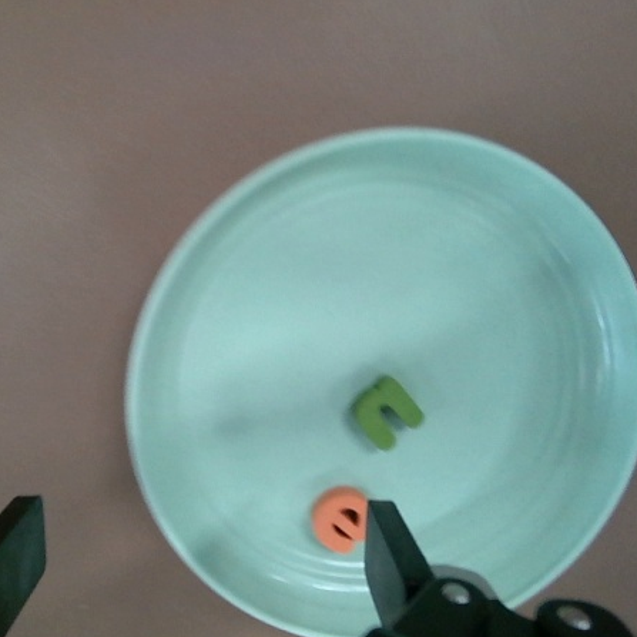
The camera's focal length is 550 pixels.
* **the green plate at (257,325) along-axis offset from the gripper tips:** 5.9 centimeters
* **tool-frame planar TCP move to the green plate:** 1.6 centimeters right, 4.8 centimeters up
